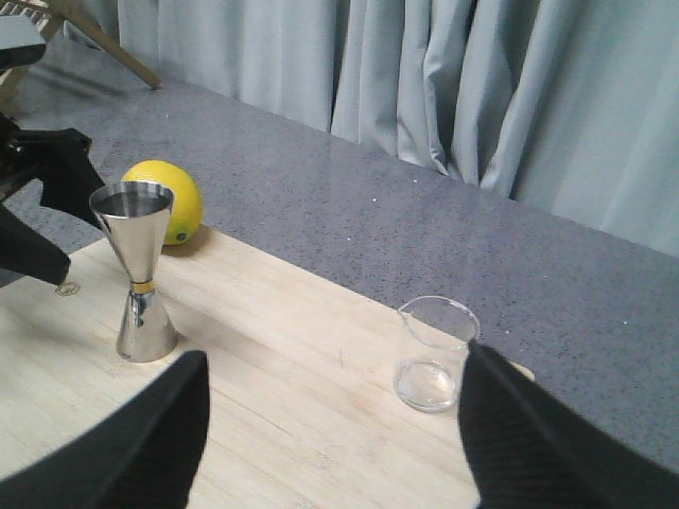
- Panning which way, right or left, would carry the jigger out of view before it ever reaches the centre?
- Right
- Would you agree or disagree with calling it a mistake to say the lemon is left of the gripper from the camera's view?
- Disagree
